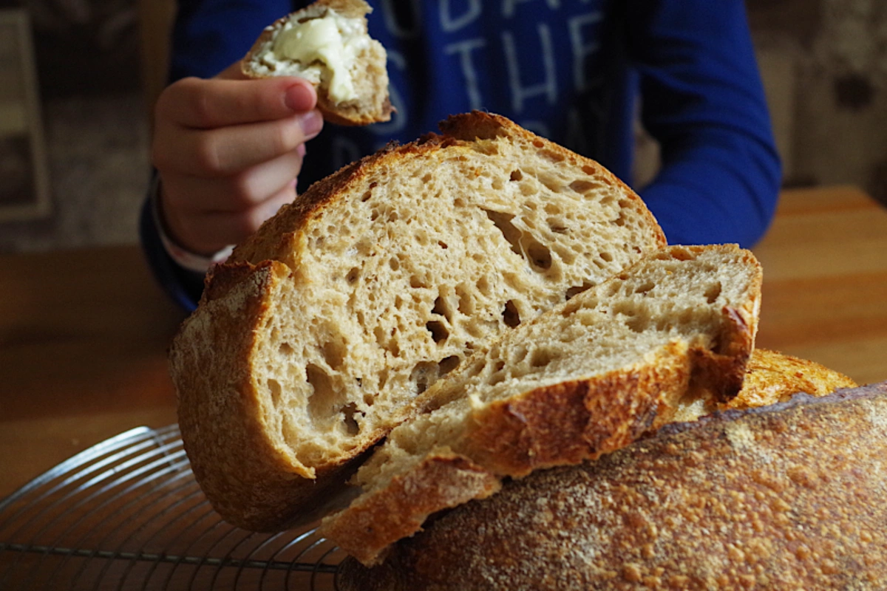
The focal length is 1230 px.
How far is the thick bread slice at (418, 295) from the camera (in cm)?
40.7
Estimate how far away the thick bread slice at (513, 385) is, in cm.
36.7
